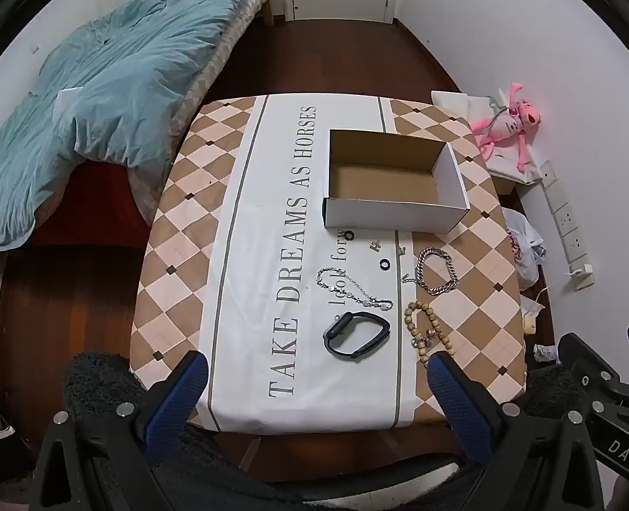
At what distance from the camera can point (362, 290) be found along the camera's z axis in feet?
1.061

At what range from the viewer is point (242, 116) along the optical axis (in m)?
0.453

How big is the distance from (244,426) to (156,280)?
23.1 centimetres

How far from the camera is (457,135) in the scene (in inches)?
17.10

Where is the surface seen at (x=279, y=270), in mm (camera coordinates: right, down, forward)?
(-44, 19, 334)

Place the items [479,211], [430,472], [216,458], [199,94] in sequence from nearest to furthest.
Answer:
1. [216,458]
2. [430,472]
3. [479,211]
4. [199,94]

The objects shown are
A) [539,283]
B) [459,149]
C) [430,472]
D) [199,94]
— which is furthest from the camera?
[539,283]

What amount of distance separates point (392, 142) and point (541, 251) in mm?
692

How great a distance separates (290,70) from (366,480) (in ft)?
5.605

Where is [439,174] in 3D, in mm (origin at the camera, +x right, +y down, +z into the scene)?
(190, -126, 363)

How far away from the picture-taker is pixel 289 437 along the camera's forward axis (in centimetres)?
60.7

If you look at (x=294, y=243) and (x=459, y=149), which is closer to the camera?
(x=294, y=243)

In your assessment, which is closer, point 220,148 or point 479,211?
point 479,211

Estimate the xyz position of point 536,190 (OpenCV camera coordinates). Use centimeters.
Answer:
(80.6, -25.7, 70.4)

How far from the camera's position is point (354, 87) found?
118.3cm

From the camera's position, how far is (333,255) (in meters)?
0.342

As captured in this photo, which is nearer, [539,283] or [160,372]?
[160,372]

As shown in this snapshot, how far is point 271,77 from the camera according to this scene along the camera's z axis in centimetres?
123.2

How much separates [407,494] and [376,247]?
34.5 cm

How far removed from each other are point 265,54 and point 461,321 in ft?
6.019

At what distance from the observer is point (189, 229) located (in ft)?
1.182

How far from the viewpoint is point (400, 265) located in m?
0.335

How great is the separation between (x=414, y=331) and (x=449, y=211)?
15.3 cm
